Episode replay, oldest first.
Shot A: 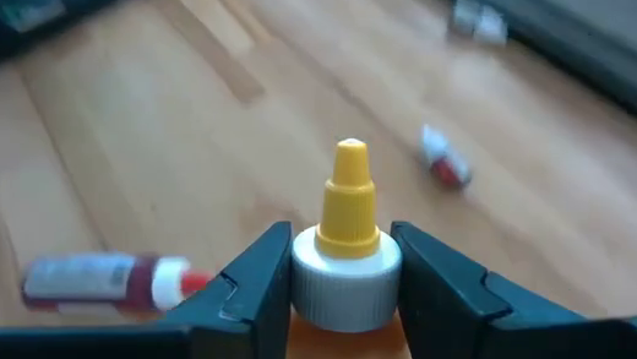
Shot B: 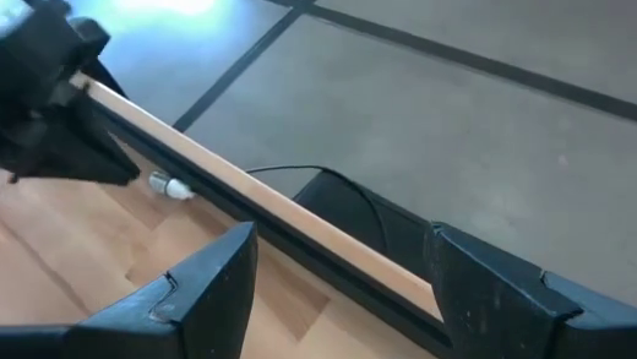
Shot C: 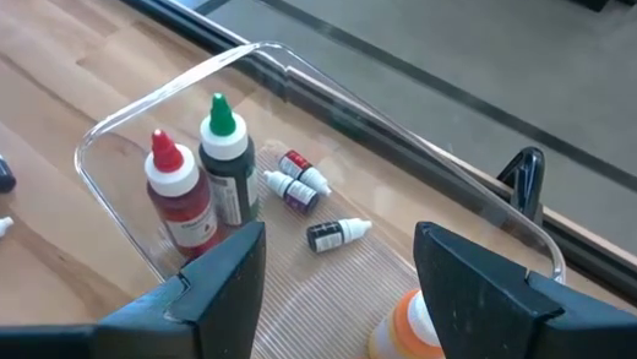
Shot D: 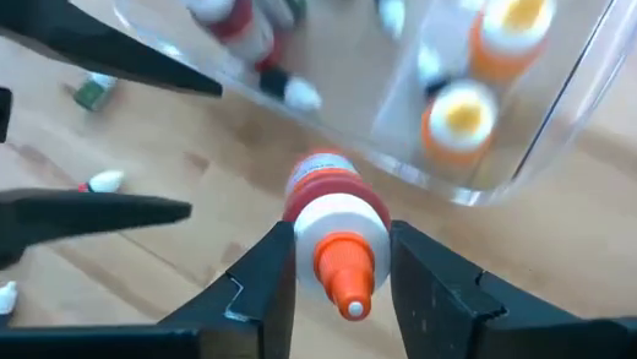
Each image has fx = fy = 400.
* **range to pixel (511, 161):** 26.1 centimeters
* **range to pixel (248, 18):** 23.7 centimeters
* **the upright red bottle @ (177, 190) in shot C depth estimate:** 22.0 centimeters
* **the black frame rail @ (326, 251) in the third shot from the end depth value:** 31.6 centimeters
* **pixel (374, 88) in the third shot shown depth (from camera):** 159.7 centimeters
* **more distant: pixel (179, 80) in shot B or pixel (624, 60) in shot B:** Pixel (179, 80) in shot B
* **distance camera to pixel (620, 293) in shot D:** 24.3 centimeters
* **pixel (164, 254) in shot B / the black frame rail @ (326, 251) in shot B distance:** 14.9 centimeters
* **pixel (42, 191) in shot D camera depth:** 14.1 centimeters
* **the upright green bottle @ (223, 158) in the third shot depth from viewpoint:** 23.9 centimeters
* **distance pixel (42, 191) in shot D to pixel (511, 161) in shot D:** 25.5 centimeters
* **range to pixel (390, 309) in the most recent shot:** 27.0 centimeters
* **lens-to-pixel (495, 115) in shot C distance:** 156.6 centimeters
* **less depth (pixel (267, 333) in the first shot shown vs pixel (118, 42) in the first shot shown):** Pixel (267, 333) in the first shot shown
